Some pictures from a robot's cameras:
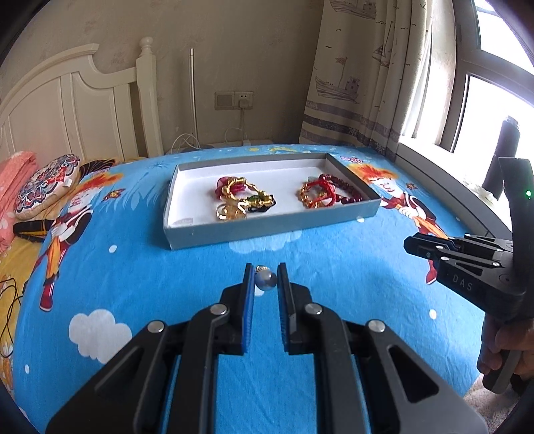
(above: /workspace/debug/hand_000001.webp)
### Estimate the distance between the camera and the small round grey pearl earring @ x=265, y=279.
approximately 0.120 m

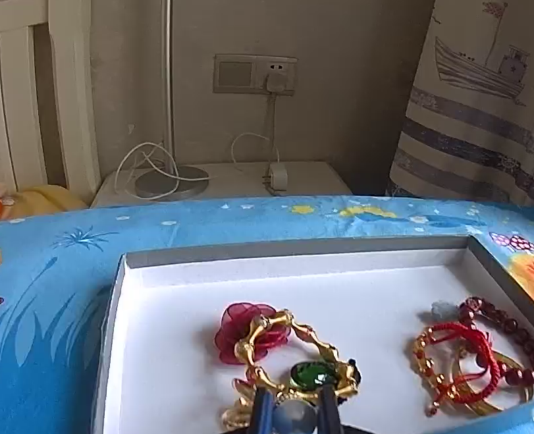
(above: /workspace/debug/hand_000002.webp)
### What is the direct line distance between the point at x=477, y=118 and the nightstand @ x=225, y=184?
approximately 0.489 m

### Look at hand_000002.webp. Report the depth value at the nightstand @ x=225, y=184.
approximately 0.814 m

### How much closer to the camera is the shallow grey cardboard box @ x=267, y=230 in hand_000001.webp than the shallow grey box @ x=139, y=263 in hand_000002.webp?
0.044 m

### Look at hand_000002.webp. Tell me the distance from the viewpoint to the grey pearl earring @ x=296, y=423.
approximately 0.111 m

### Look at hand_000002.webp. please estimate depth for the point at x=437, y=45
approximately 0.637 m

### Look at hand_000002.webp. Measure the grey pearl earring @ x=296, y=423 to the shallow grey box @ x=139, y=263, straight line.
approximately 0.203 m

